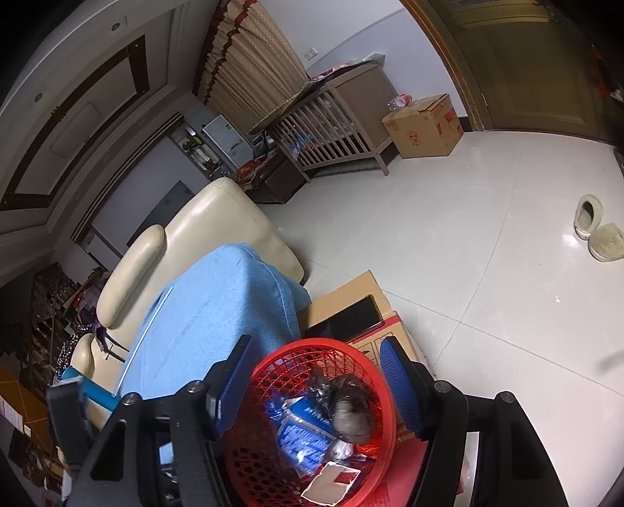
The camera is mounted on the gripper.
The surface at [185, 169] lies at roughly 153.5 in from the camera.
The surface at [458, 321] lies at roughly 28.3 in from the camera.
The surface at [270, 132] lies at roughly 87.7 in from the camera.
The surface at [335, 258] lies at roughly 55.5 in from the camera.
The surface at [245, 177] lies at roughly 124.5 in from the camera.
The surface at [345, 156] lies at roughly 72.6 in from the camera.
